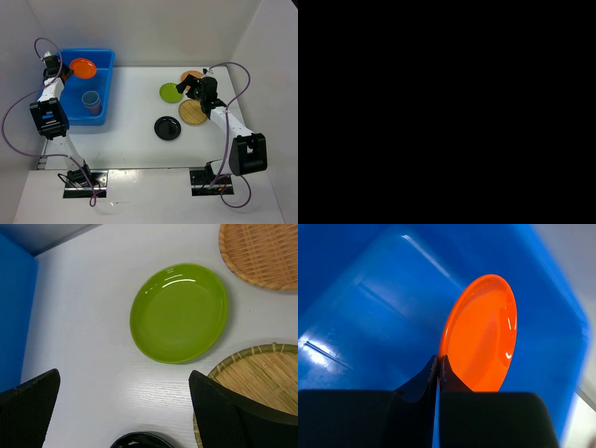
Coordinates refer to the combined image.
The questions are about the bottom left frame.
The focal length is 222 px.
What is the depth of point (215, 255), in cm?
32.0
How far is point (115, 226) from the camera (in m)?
0.450
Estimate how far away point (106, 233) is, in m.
0.461
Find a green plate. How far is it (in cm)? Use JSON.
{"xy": [179, 313], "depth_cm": 33.0}
